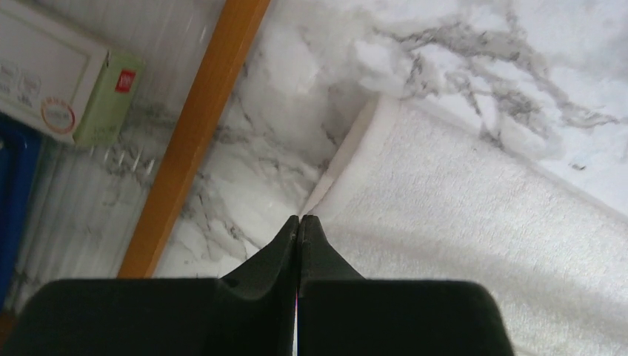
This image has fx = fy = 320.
the small printed label at (x=58, y=114) span across (millimetres): 17
farther item, the red logo at (x=127, y=76) vs the cream-white fluffy towel at (x=435, y=209): cream-white fluffy towel
